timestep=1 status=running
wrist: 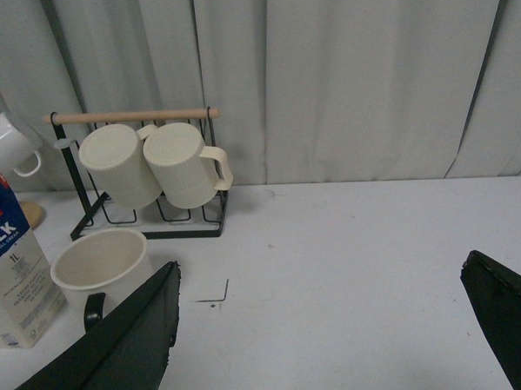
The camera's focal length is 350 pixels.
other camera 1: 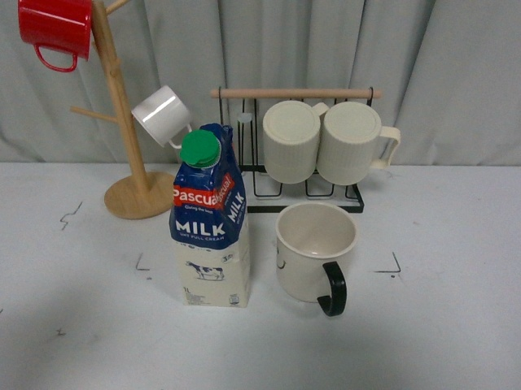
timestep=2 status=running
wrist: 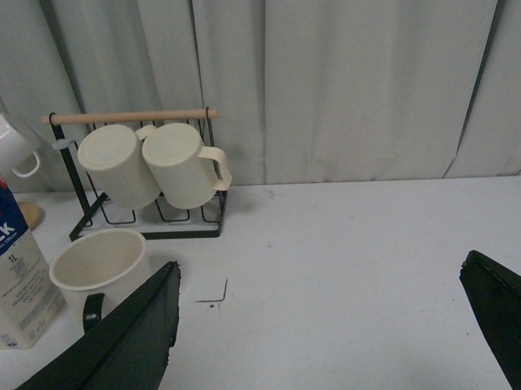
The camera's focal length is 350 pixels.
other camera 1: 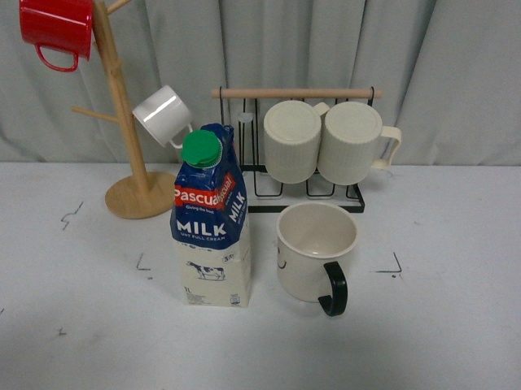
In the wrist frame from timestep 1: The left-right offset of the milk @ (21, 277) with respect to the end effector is 27 cm left.
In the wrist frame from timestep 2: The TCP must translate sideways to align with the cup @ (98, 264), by 22 cm left.
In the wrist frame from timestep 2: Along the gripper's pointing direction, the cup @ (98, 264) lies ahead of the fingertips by 23 cm.
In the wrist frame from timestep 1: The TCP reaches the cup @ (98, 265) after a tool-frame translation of 22 cm left, 22 cm down and 23 cm forward.
